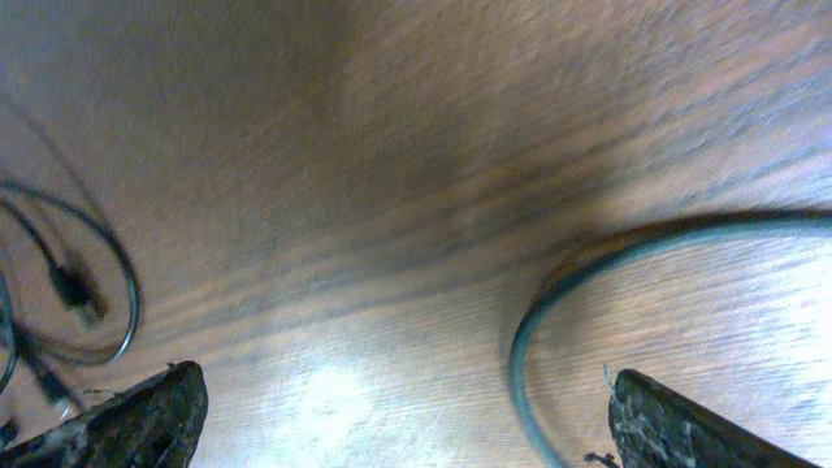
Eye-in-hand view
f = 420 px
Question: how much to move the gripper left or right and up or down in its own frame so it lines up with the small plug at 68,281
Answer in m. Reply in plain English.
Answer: The in-plane displacement from the gripper axis to the small plug at 68,281 amounts to 0.174 m to the left and 0.038 m down.

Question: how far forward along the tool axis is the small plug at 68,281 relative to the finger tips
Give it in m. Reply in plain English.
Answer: In the gripper's forward direction, the gap from the tips to the small plug at 68,281 measures 0.108 m.

